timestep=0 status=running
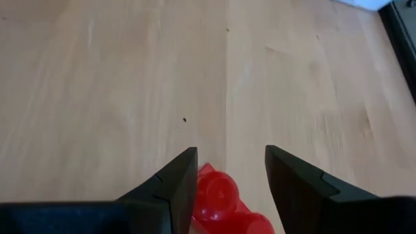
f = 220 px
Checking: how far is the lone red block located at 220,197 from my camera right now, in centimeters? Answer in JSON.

{"answer_cm": 11.9}

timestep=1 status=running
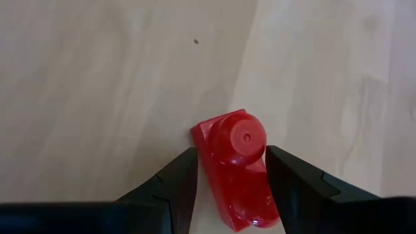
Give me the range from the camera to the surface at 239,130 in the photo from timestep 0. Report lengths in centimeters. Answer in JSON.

{"answer_cm": 18.3}

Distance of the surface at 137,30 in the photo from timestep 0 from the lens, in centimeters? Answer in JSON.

{"answer_cm": 18.5}

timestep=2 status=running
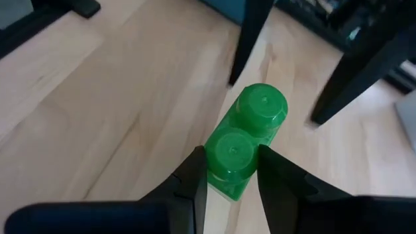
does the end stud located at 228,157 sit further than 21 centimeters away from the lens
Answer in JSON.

{"answer": false}

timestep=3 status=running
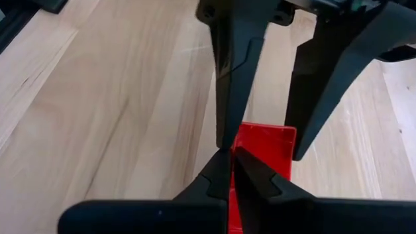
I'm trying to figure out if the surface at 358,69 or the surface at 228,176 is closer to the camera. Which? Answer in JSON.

{"answer": "surface at 228,176"}

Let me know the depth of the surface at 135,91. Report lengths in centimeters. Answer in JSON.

{"answer_cm": 19.8}

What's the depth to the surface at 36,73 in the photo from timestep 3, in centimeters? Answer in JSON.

{"answer_cm": 18.4}

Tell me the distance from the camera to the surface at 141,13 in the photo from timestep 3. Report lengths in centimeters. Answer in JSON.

{"answer_cm": 24.5}

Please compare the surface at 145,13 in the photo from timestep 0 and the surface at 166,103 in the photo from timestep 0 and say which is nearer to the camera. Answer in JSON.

{"answer": "surface at 166,103 in the photo from timestep 0"}

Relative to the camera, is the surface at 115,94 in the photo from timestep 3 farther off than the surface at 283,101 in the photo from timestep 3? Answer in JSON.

{"answer": false}

